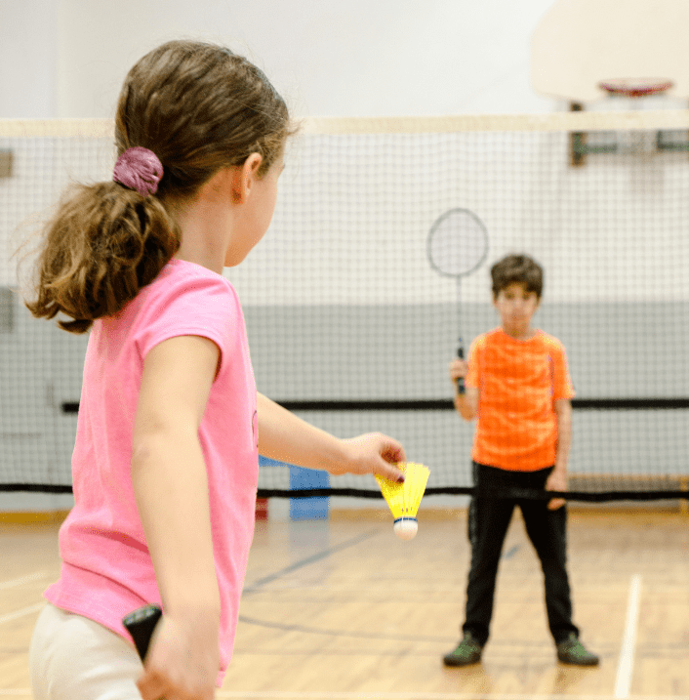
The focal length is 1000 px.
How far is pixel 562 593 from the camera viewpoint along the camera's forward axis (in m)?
3.97

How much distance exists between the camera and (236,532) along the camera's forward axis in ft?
3.56

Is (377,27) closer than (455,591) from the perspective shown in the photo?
No

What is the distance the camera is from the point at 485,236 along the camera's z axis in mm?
6596

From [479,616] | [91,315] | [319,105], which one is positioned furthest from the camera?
[319,105]

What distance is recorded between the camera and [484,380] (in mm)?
4239

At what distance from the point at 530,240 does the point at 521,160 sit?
71cm

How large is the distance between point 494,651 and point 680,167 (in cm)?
577

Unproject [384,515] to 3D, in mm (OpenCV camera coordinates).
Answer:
(362, 1519, 9147)

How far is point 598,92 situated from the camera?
7784 mm

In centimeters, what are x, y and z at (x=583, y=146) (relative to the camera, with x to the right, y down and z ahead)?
(209, -178, 878)

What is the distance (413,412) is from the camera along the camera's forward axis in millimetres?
8881

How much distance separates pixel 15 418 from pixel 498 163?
482cm

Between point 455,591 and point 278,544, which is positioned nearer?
point 455,591

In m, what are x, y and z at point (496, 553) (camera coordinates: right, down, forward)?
(0.60, 0.81, 3.99)

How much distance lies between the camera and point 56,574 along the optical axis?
20.3 feet

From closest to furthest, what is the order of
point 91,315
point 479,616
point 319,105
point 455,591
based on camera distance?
point 91,315 < point 479,616 < point 455,591 < point 319,105

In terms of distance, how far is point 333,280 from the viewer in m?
8.77

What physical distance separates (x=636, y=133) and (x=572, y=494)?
5.59 metres

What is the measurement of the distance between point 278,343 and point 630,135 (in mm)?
3604

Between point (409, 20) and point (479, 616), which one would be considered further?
point (409, 20)

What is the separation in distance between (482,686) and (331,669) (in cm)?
63

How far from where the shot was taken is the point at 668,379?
28.2 feet
